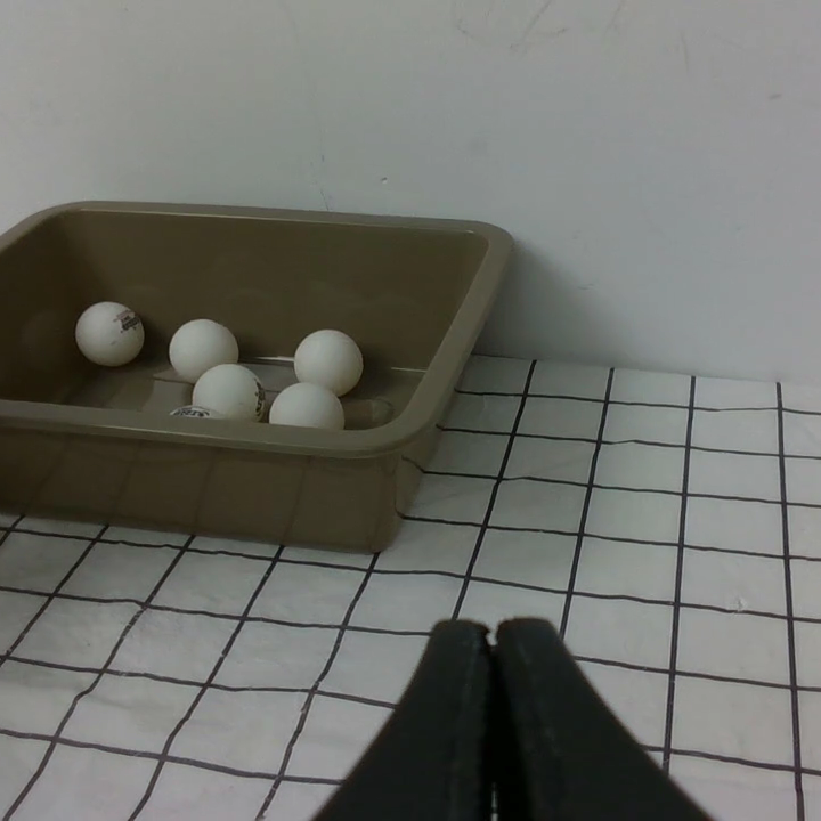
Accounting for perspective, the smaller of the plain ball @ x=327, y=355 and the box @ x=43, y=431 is the plain ball.
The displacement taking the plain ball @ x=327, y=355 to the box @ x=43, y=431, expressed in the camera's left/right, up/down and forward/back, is 10.7 cm to the left, 4.4 cm down and 13.7 cm back.
